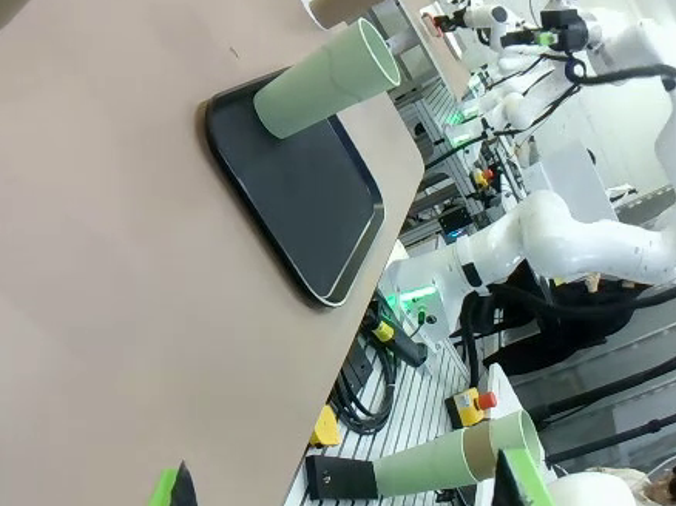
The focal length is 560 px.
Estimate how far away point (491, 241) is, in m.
1.09
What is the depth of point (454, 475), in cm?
76.5
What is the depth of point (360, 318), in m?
0.66
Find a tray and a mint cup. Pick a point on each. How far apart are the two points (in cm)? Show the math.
Tray: at (307, 187), depth: about 67.5 cm
Mint cup: at (352, 67), depth: about 55.5 cm
Offset in the image plane: about 12.3 cm
Depth offset = 67.5 - 55.5 = 12.0 cm
Straight-line distance = sqrt(offset in the image plane^2 + depth offset^2) = sqrt(12.3^2 + 12.0^2) = 17.2 cm
